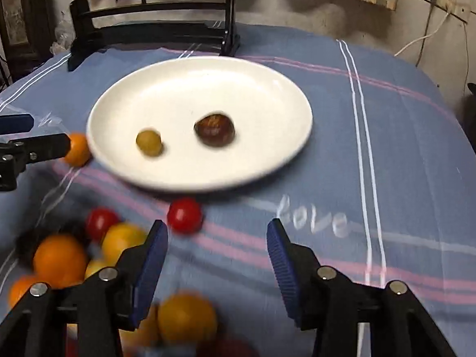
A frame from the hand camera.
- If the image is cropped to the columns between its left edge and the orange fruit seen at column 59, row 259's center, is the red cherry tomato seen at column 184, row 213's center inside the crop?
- no
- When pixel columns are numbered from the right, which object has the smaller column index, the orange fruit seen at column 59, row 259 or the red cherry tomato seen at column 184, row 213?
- the red cherry tomato
